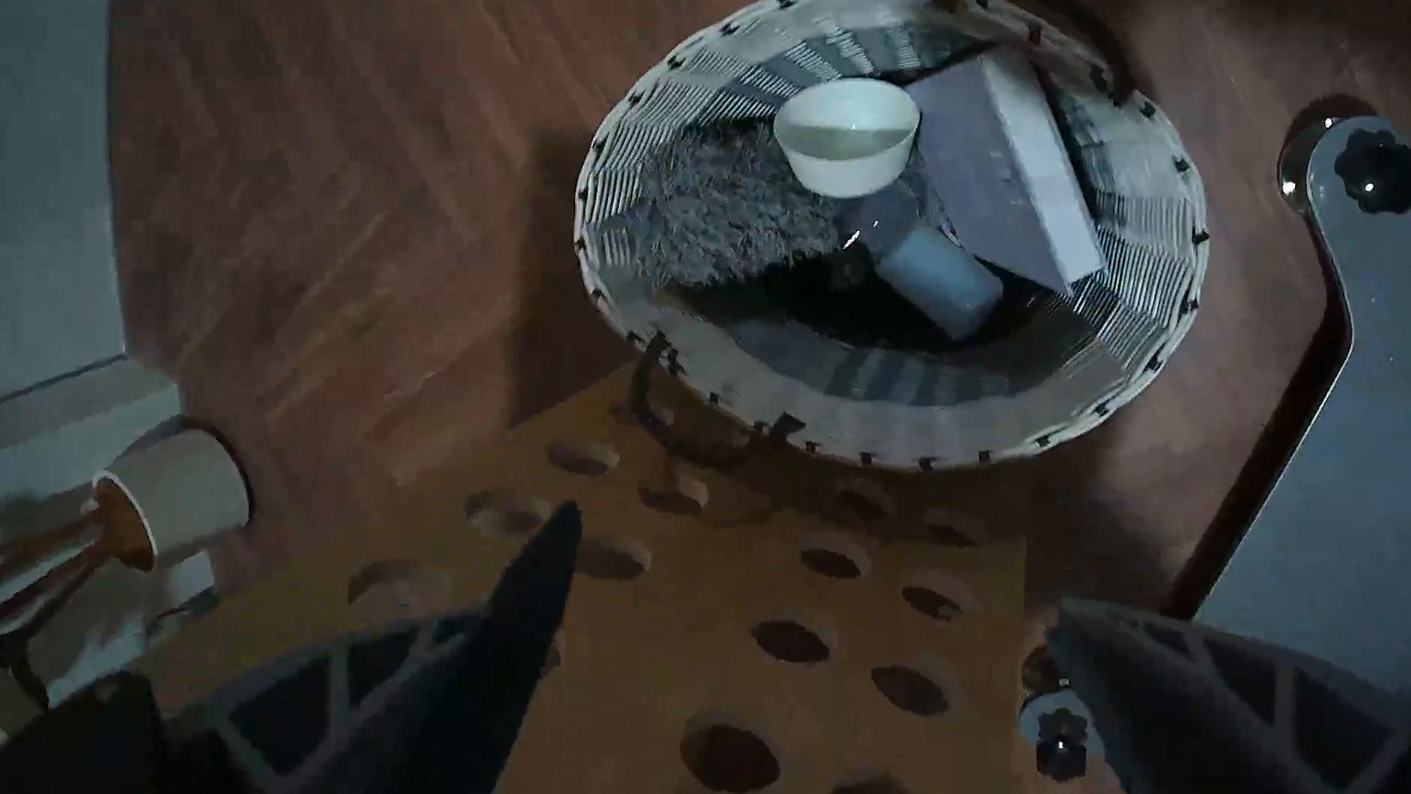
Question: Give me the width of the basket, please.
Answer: About 0.378m

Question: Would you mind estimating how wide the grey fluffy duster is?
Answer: About 0.142m

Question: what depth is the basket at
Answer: About 0.547m

